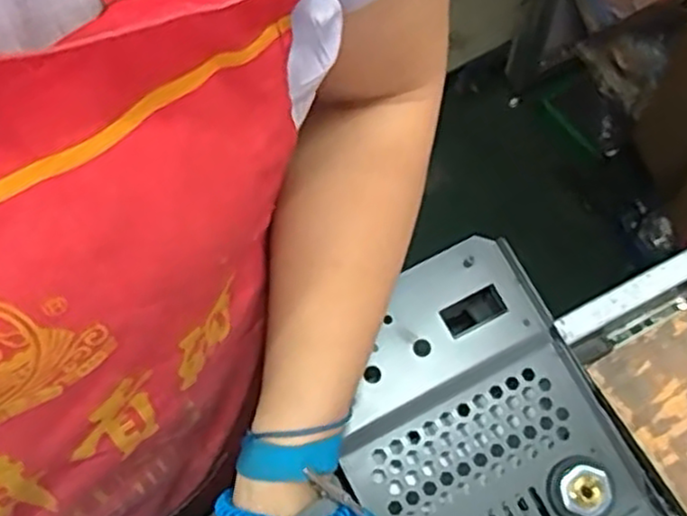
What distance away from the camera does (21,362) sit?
0.720 ft

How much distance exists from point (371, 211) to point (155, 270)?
0.14 m

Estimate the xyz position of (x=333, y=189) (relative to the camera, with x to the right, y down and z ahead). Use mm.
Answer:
(-4, -31, 340)

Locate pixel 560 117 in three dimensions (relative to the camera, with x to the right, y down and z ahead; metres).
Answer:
(0.443, -0.283, 1.497)

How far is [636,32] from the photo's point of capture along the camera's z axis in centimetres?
137.8

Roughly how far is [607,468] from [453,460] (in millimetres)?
89

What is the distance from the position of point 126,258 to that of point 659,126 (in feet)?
4.20

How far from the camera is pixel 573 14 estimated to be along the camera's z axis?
1470mm

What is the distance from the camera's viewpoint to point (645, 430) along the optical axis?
1.717ft

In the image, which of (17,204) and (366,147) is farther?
(366,147)

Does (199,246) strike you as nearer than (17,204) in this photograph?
No

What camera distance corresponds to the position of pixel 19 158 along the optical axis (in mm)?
193

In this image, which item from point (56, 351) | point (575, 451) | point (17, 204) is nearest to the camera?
point (17, 204)

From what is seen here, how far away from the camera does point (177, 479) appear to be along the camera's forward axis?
36.8 centimetres

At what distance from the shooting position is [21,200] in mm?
196

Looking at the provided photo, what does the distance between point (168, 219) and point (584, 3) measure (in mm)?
1274

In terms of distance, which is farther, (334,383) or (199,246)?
(334,383)

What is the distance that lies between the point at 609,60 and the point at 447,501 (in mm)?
1246

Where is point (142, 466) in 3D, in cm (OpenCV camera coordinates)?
(-9.5, 9.9, 34.3)

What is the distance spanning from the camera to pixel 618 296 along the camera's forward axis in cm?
57.2

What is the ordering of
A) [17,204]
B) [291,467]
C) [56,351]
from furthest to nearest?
[291,467], [56,351], [17,204]

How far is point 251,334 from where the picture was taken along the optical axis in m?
0.36

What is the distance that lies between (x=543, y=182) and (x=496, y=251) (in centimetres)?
111.0
